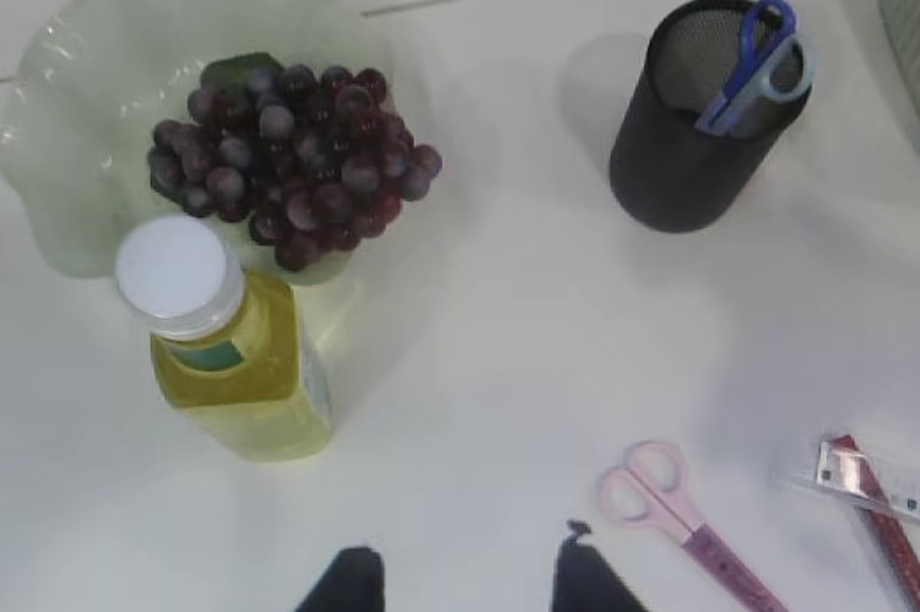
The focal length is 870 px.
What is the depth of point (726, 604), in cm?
46.5
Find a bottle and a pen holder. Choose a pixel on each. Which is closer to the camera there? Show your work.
Bottle: pixel (232, 344), depth: about 33.0 cm
Pen holder: pixel (690, 131), depth: about 42.5 cm
Compare the depths: 33.0 < 42.5
Closer: bottle
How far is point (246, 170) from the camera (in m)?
0.470
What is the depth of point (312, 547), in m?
0.473
